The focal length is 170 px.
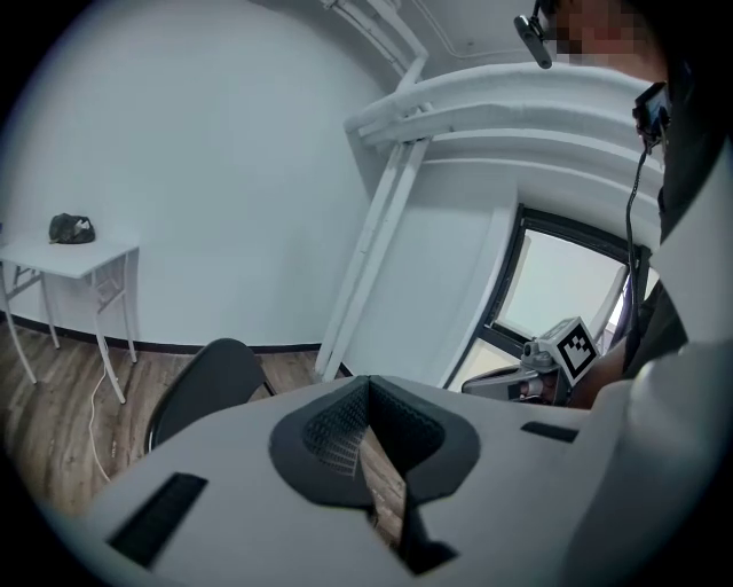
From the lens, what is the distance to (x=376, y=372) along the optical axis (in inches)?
51.60

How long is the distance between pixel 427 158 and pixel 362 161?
1.829 ft

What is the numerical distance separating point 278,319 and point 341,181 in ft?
4.174

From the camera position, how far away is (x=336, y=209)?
1.337 m

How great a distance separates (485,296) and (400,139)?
4.049ft

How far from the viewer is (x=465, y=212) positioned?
0.958m

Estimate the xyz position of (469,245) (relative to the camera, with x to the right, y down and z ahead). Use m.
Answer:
(0.605, -0.292, 0.939)

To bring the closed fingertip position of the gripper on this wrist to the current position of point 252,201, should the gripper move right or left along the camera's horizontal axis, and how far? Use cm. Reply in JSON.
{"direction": "left", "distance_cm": 77.1}

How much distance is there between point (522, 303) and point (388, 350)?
1.121 metres

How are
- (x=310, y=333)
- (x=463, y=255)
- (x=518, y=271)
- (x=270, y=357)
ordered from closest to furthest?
(x=463, y=255) < (x=518, y=271) < (x=270, y=357) < (x=310, y=333)

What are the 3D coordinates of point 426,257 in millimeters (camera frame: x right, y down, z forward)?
(393, -251, 1125)

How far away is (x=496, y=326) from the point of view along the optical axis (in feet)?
3.419

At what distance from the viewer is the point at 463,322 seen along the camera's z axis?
928mm

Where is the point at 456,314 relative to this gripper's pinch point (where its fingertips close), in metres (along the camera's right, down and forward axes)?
(0.514, 0.068, 0.851)

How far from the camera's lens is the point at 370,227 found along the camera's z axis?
1196 mm

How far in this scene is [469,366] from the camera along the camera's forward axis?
3.820 feet

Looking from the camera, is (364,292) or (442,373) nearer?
(442,373)

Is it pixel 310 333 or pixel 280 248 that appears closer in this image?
pixel 280 248

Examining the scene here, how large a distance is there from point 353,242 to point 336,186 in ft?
1.688

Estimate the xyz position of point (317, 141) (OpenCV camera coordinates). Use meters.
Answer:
(-0.378, -1.142, 1.018)

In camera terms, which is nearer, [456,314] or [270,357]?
[456,314]

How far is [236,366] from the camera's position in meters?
0.354

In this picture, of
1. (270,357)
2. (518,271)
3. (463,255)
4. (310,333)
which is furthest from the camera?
(310,333)

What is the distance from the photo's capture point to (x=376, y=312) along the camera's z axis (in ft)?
4.509

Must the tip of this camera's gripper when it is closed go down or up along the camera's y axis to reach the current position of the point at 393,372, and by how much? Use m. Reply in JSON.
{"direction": "down", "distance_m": 0.521}

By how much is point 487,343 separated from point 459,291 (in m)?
0.520

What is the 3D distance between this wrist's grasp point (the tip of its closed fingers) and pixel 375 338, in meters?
1.280
